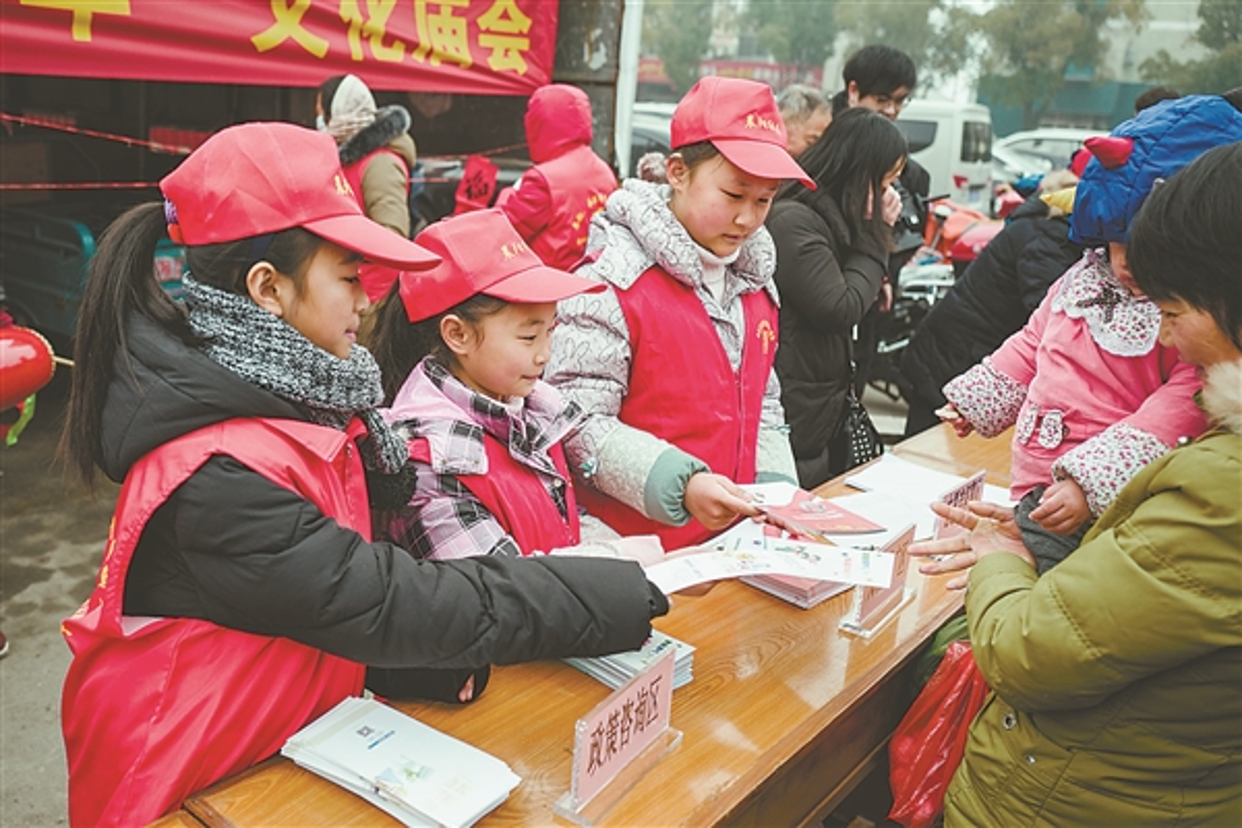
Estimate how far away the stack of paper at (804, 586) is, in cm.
196.2
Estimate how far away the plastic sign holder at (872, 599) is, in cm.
187.2
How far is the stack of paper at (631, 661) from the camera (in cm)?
160.4
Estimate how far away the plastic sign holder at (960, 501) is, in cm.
218.2
